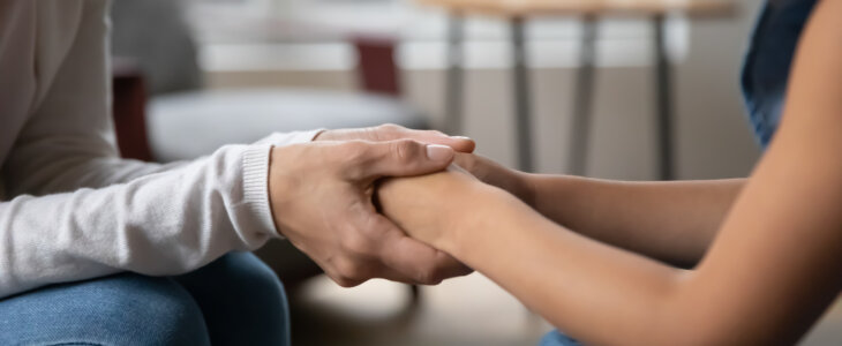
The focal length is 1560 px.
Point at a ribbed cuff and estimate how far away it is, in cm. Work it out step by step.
Location: (258, 186)
Edge pixels: (253, 144), (267, 232)
Size in the image = √((267 − 253)² + (232 − 144)²) = 89 px
True size ≈ 7.1 cm
Depth = focal length × true size ÷ size in the image = 1560 × 7.1 ÷ 89 = 124.4 cm
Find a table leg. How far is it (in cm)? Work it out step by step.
Location: (663, 100)
Edge pixels: (659, 15), (667, 179)
Size in the image = √((667 − 659)² + (179 − 15)²) = 164 px
True size ≈ 31.8 cm
Depth = focal length × true size ÷ size in the image = 1560 × 31.8 ÷ 164 = 302.5 cm
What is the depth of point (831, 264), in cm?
101.1
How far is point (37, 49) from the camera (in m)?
1.42
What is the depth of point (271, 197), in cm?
125.2
